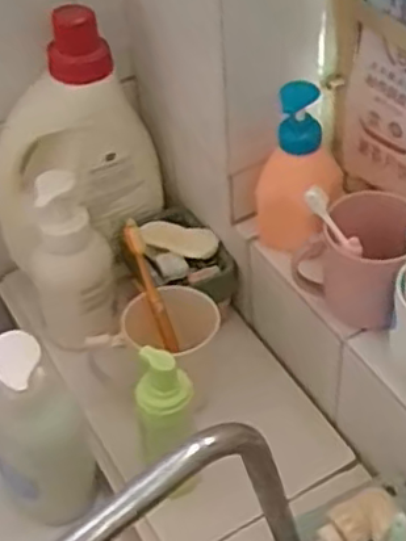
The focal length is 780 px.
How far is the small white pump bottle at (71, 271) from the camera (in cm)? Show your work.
Endpoints: (40, 173), (96, 336)
Actual span ~ 16.6 cm
Apparent span = sqrt((96 - 40)**2 + (336 - 173)**2) = 172 px
Depth = focal length * actual span / apparent span = 780 * 16.6 / 172 = 75.3 cm
